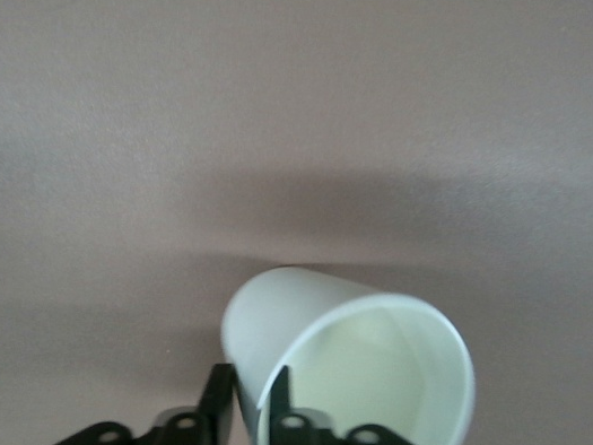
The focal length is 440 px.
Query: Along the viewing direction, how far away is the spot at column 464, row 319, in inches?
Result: The depth of the spot at column 464, row 319 is 8.9 in.
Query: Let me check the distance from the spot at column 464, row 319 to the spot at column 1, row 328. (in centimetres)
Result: The distance from the spot at column 464, row 319 to the spot at column 1, row 328 is 22.9 cm.
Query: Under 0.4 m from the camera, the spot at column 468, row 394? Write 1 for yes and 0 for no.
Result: 1
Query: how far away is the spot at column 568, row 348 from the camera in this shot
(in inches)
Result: Along the camera's viewing axis, the spot at column 568, row 348 is 9.2 in out.
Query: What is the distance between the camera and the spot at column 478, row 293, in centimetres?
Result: The spot at column 478, row 293 is at a depth of 22.5 cm.
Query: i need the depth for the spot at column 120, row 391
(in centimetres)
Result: The range from the camera to the spot at column 120, row 391 is 21.0 cm.
